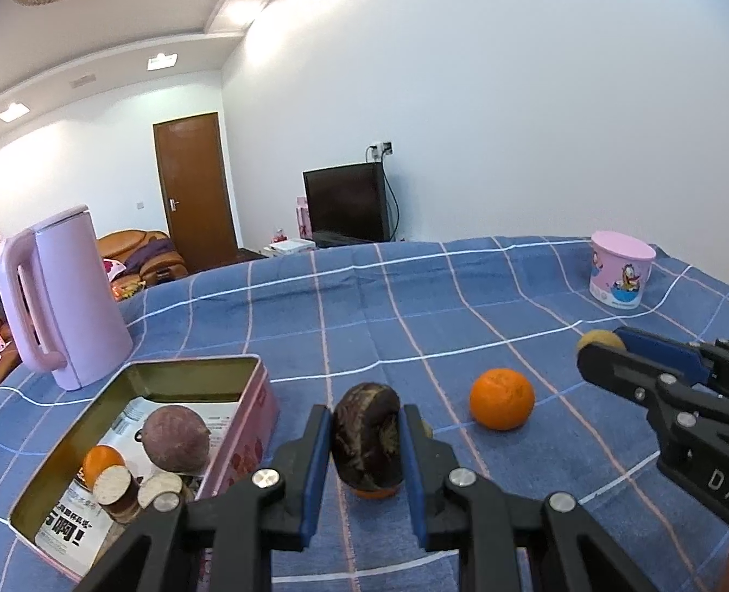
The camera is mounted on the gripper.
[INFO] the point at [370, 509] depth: 15.8 centimetres
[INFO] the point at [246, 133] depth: 317.1 centimetres
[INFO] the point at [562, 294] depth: 40.6 centimetres
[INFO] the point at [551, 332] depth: 31.5 centimetres
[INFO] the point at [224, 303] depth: 41.2 centimetres
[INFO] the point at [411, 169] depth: 159.3 centimetres
